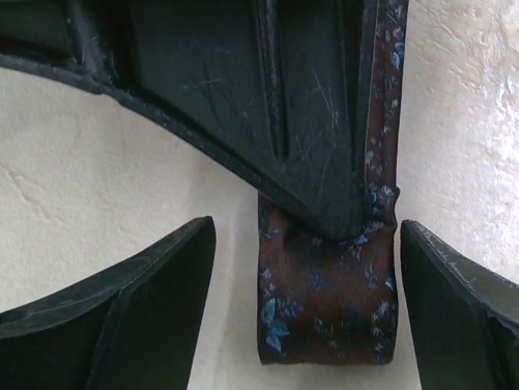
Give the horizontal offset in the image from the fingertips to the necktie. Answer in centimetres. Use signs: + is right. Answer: +0.7
